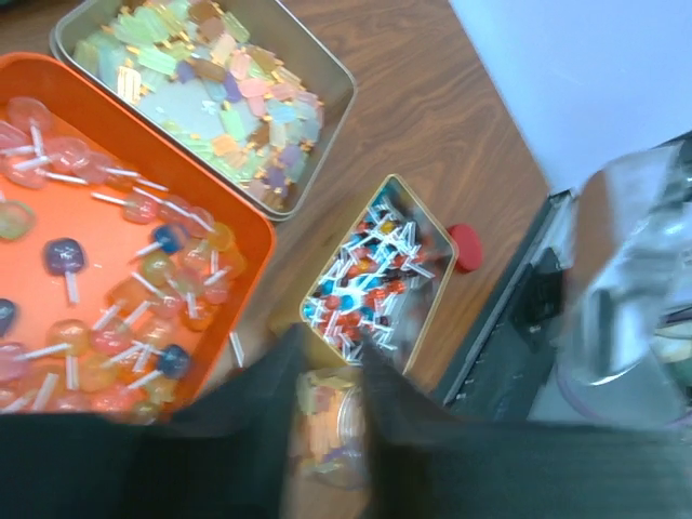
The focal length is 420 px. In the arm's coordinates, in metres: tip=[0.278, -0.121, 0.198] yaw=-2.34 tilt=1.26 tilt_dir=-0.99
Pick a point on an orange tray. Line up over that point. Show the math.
Orange tray: at (88, 114)
Going straight down, the gripper lands at: (181, 373)
Gap right in the image ≈ -0.089 m
Gap up in the image ≈ 0.153 m
Image right, in the arm's axes = (cos(yaw), sin(yaw)) = (cos(-2.34), sin(-2.34)) = (-0.696, -0.718)
Image up, in the arm's axes = (-sin(yaw), cos(yaw)) = (0.718, -0.696)
Move = gap right × image right + gap up × image up = -0.089 × (-0.696, -0.718) + 0.153 × (0.718, -0.696) = (0.172, -0.043) m
Goal = tip + move = (0.278, -0.121) + (0.172, -0.043) = (0.450, -0.164) m
Length of the move = √(0.172² + (-0.043)²) = 0.177 m
Lined up already (within 0.02 m)? 0.177 ≥ 0.02, so no
